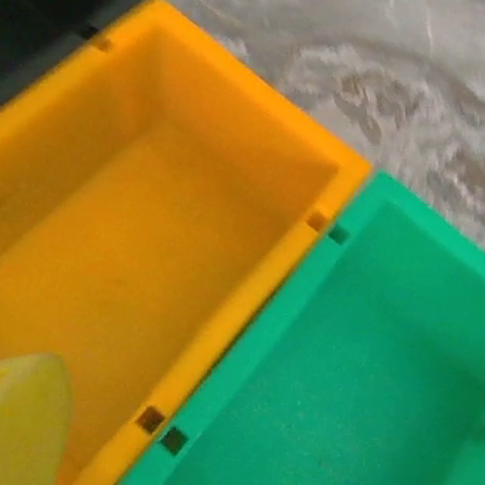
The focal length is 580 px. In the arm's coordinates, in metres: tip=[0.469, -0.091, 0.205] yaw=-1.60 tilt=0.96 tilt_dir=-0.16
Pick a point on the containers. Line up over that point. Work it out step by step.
Containers: at (247, 294)
Spot straight below the gripper: (223, 449)
Gap right in the picture ≈ 0.002 m
Gap up in the picture ≈ 0.045 m
Picture right, in the arm's axes = (cos(yaw), sin(yaw)) = (cos(-1.60), sin(-1.60)) = (-0.029, -1.000)
Picture up, in the arm's axes = (-sin(yaw), cos(yaw)) = (1.000, -0.029)
Move = gap right · picture right + gap up · picture up = 0.002 · (-0.029, -1.000) + 0.045 · (1.000, -0.029) = (0.045, -0.003) m
Goal = tip + move = (0.469, -0.091) + (0.045, -0.003) = (0.514, -0.094) m
Length of the move = √(0.045² + (-0.003)²) = 0.045 m
Lined up already (within 0.02 m)? 0.045 ≥ 0.02, so no
